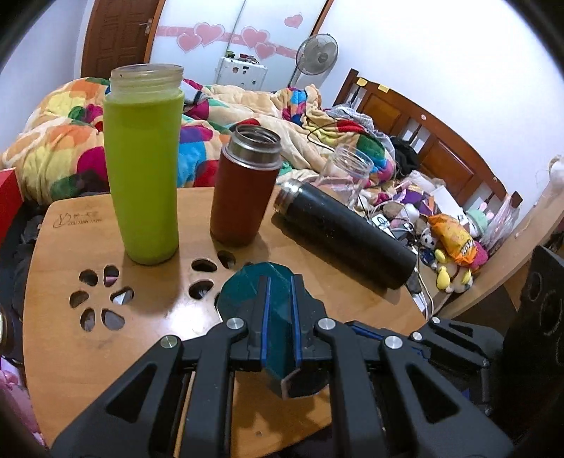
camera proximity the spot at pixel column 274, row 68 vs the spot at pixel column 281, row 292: the spot at pixel column 281, row 292
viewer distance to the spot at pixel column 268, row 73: 1769 mm
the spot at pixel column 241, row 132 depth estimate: 180 mm
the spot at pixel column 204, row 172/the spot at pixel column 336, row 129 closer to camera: the spot at pixel column 204, row 172
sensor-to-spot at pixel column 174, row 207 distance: 180 mm
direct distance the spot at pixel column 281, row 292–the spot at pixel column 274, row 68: 2306 mm
